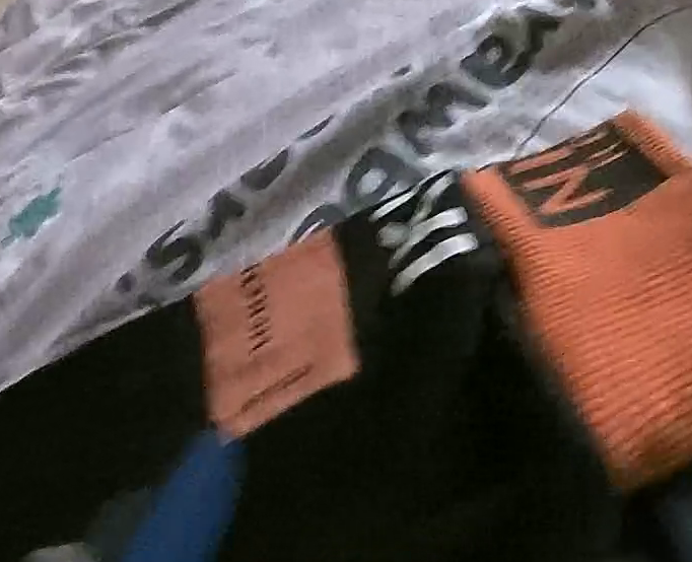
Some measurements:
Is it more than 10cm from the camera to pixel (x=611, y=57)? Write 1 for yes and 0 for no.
1
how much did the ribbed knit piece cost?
i can't tell its price from a photo.
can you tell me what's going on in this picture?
it's a blurry close-up of black fabric with an orange patch and white markings, next to an orange ribbed knit piece, all lying on a pale cloth printed with dark letters.
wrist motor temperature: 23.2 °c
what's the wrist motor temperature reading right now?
23.2 °c
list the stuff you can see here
black fabric with an orange patch and white markings, an orange ribbed knit piece, a pale cloth with dark lettering and a green mark, and something blue at the bottom.
